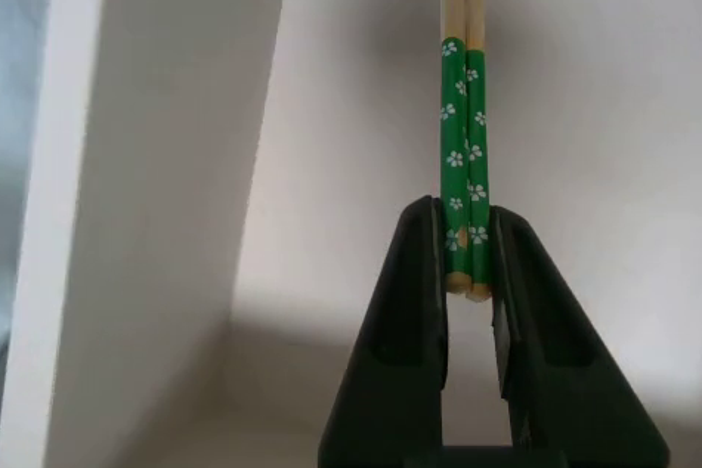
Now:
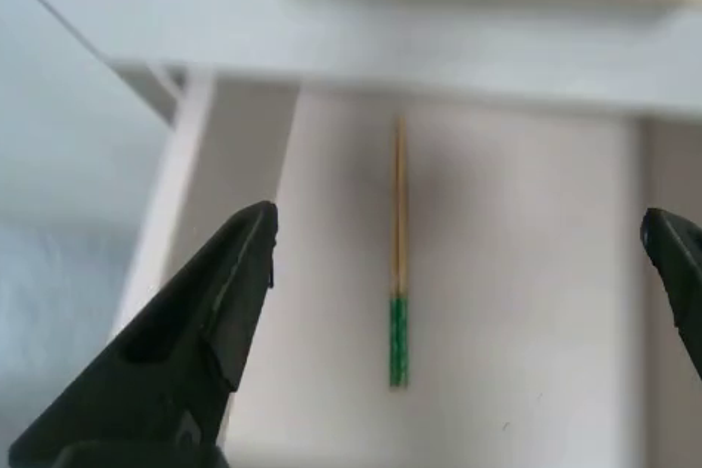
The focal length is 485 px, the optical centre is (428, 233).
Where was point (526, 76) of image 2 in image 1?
out of view
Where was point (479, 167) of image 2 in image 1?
out of view
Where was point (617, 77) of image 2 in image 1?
out of view
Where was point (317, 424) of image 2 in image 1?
[344, 271]
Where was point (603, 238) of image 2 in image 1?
out of view
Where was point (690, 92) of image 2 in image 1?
out of view
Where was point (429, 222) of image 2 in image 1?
[510, 13]
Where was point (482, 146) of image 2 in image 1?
out of view
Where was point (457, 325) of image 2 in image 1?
[532, 166]
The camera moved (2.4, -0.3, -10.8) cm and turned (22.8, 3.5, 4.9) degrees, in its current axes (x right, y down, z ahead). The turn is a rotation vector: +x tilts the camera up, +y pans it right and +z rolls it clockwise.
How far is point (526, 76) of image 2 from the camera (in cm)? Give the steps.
In image 1: out of view, so can't triangulate
Depth by eye ≈ 24.8 cm
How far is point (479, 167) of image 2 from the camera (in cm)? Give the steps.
In image 1: out of view, so can't triangulate
Depth by eye ≈ 45.0 cm
